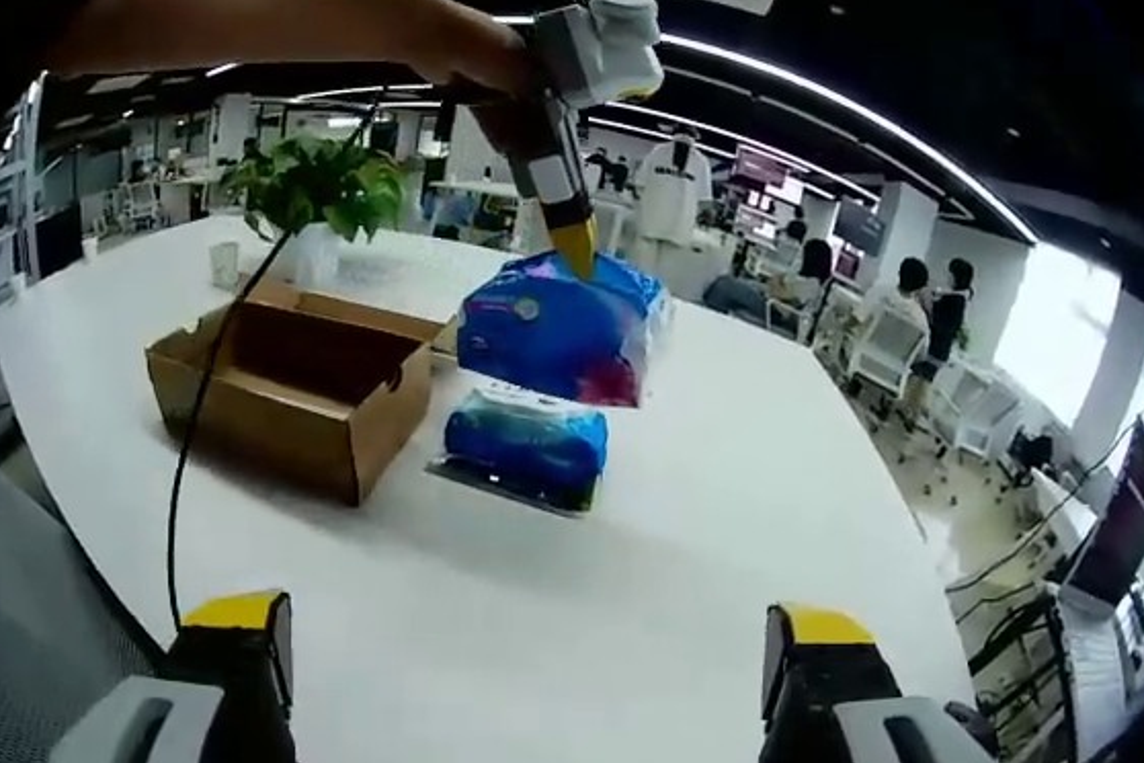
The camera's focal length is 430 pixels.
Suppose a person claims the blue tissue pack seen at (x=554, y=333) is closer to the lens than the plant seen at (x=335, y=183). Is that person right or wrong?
right
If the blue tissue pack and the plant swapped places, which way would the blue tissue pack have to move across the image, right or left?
left
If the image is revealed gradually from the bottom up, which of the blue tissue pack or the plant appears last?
the plant
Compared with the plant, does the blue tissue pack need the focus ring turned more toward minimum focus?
yes
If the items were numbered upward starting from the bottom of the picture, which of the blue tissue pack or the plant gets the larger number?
the plant
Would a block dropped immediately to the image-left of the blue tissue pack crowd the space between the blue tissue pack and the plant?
yes
